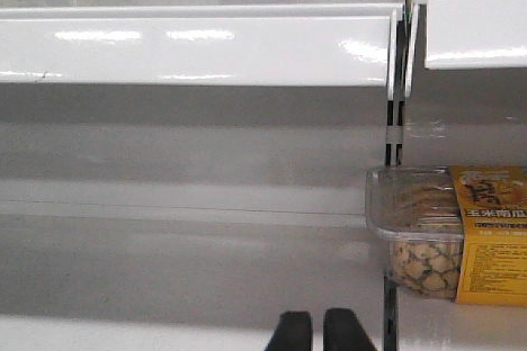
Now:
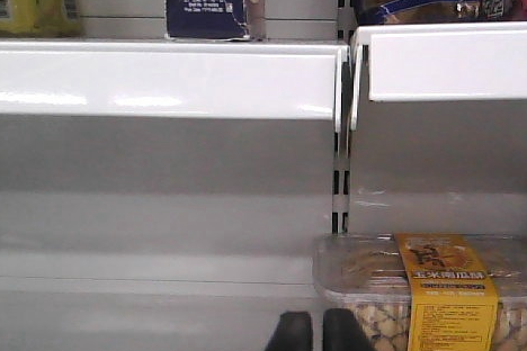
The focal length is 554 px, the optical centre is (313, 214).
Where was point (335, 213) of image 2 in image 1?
[388, 144]
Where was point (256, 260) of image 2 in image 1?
[309, 191]
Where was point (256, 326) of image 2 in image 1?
[310, 256]
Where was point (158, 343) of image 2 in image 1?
[218, 271]
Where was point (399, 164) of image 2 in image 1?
[457, 94]
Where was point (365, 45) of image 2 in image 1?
[422, 4]
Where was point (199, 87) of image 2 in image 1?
[251, 52]
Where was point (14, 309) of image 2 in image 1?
[85, 236]
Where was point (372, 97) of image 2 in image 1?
[427, 65]
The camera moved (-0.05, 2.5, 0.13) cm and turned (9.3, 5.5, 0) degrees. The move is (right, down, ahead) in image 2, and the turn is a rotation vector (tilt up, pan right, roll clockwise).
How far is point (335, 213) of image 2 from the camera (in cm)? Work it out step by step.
In image 1: (388, 144)
Lens distortion: small
Corrected for the turn = (388, 144) rotated by (-9.3, -5.5, 0) degrees = (334, 235)
Disparity in y = 235 - 213 = 22 px
Pixels from centre = 235 - 214 = 21 px
Depth = (focal length * move down - pixels from centre * move ahead) / disparity = (554 * 2.5 - 21 * 0.13) / 22 = (1385 - 2.73) / 22 = 1382.27 / 22 = 62.8 cm
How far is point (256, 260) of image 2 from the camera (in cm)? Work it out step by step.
In image 1: (309, 191)
Lens distortion: small
Corrected for the turn = (309, 191) rotated by (-9.3, -5.5, 0) degrees = (255, 281)
Disparity in y = 281 - 260 = 21 px
Pixels from centre = 281 - 214 = 67 px
Depth = (focal length * move down - pixels from centre * move ahead) / disparity = (554 * 2.5 - 67 * 0.13) / 21 = (1385 - 8.71) / 21 = 1376.29 / 21 = 65.5 cm
